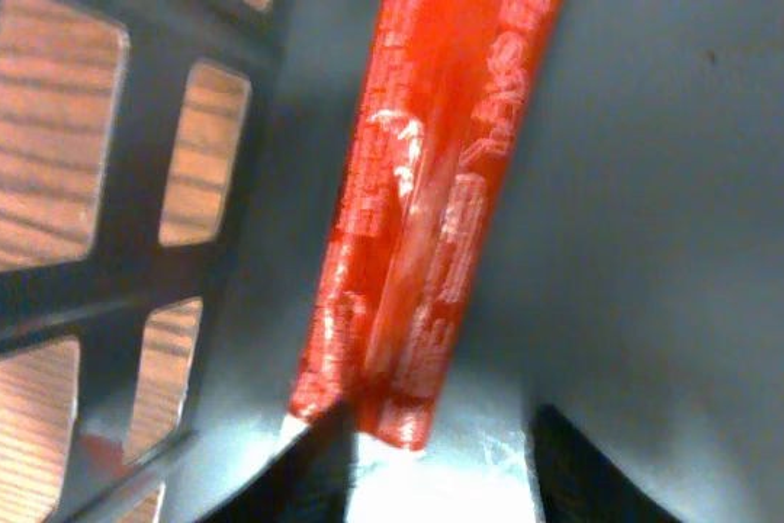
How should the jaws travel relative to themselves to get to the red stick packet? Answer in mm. 4 to the right, 69 up, 8 forward
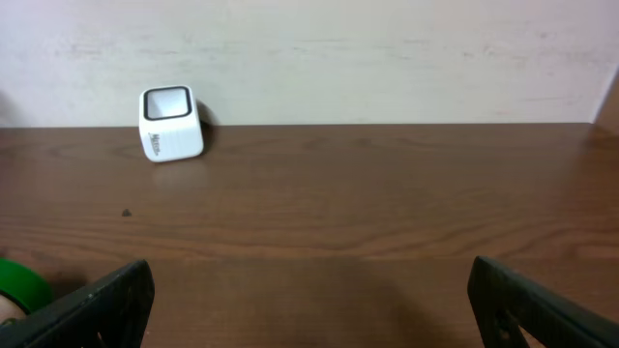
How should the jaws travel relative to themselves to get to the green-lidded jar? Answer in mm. 211 to the left, 109 down, 101 forward
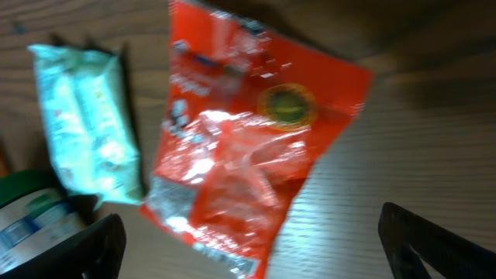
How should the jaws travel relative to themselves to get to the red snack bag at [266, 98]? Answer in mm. 11 to the right, 35 up, 59 forward
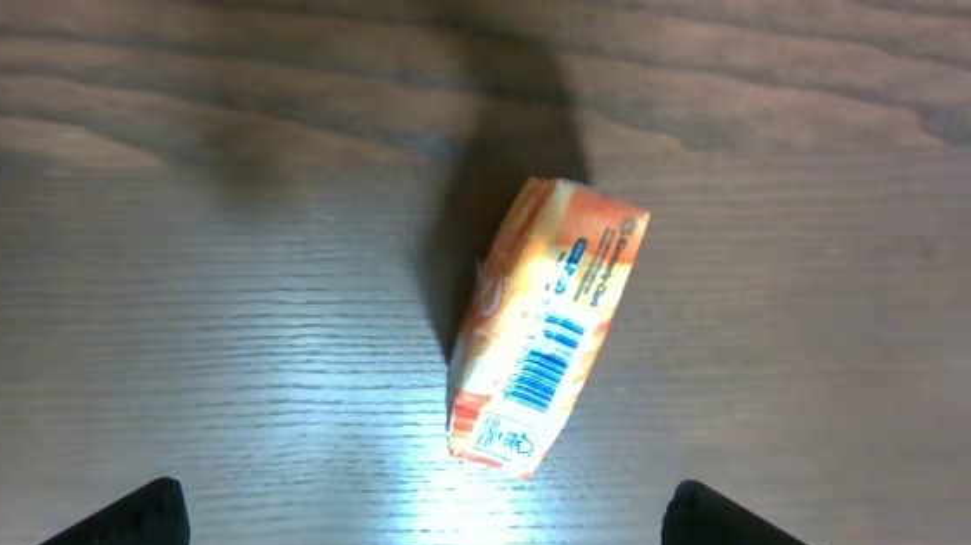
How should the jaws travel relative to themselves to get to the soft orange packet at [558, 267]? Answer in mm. 33 to the right, 23 up, 53 forward
